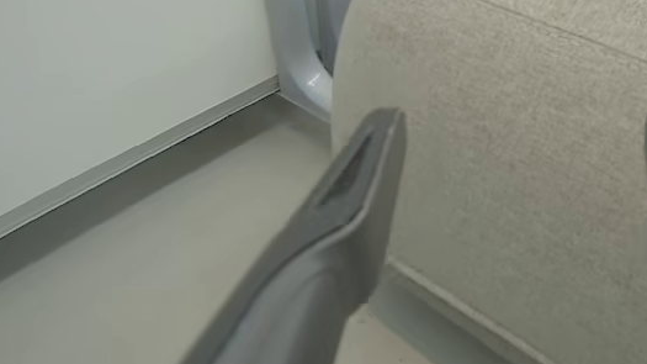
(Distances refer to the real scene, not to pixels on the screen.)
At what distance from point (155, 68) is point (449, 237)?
34.9cm

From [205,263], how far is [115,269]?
0.078m

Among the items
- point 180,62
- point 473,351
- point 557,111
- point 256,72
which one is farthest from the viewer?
point 256,72

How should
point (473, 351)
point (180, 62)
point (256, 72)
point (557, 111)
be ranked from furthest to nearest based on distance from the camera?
point (256, 72) > point (180, 62) > point (473, 351) > point (557, 111)

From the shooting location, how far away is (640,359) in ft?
1.016

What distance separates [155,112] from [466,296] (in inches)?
14.30

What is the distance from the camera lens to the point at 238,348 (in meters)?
0.070

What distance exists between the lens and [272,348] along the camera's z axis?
7.1 cm

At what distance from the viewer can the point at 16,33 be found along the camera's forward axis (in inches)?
20.30

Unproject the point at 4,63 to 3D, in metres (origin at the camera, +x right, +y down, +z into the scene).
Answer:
(-0.231, -0.091, 0.522)

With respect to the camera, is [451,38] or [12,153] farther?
[12,153]

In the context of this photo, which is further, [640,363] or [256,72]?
[256,72]

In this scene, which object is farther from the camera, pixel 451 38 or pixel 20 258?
pixel 20 258

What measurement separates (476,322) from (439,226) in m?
0.095

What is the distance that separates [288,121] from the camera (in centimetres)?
77.3

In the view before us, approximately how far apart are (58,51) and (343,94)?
25.5 centimetres

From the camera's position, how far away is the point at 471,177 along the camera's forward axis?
33.9cm

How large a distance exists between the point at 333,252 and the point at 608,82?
233 millimetres

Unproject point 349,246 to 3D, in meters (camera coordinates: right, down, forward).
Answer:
(0.004, 0.008, 0.084)

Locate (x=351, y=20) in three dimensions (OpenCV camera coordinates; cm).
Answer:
(1.7, -10.3, 39.1)

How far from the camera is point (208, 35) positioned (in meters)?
0.624

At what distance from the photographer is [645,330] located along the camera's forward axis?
295 mm

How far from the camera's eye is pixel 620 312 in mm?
302
